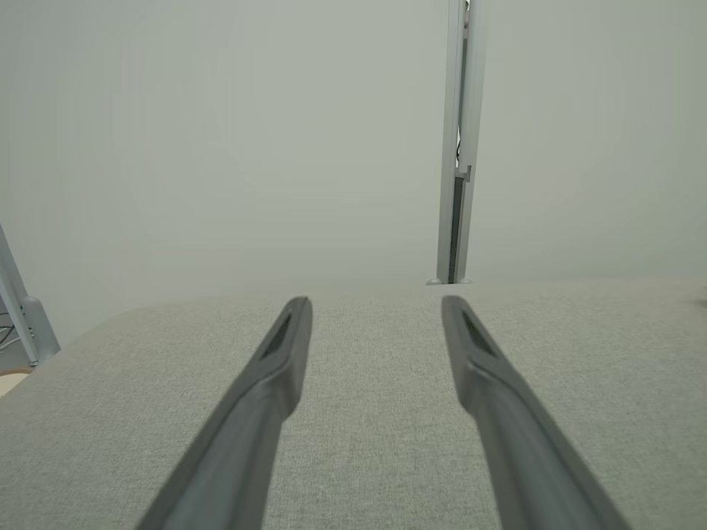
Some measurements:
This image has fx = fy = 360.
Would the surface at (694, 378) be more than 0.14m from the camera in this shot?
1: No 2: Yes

2

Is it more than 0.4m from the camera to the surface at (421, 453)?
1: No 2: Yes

1

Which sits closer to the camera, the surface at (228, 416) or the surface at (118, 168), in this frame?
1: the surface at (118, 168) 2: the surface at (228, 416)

2

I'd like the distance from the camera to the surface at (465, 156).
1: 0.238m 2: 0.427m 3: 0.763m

3

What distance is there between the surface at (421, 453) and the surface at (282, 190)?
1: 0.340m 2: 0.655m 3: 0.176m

2

